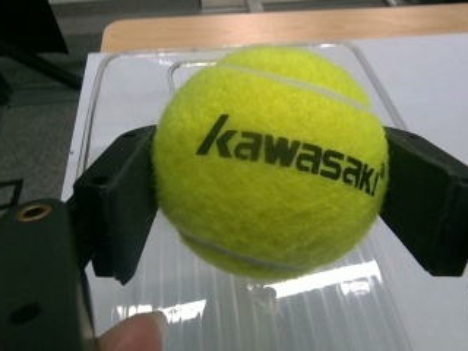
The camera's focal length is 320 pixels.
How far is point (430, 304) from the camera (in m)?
0.184
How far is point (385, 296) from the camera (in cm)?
18.6
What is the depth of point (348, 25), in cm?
40.1
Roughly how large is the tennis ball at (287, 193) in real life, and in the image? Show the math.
Physical size: about 5.1 cm
Edges: (214, 66), (327, 263)
Size in pixels = sqrt((327 - 214)^2 + (263 - 66)^2) = 227 px
